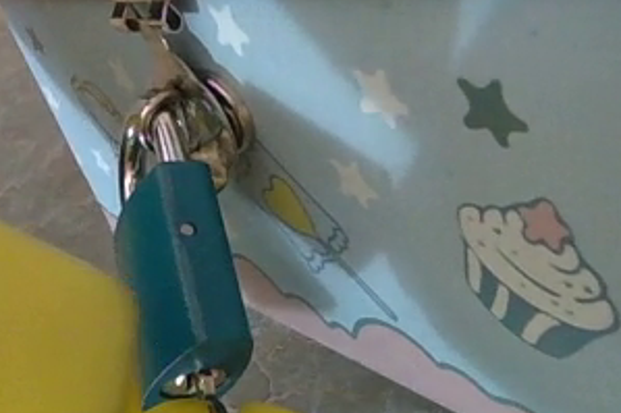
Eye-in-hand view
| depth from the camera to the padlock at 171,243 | 9cm. |
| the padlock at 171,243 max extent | 4cm. |
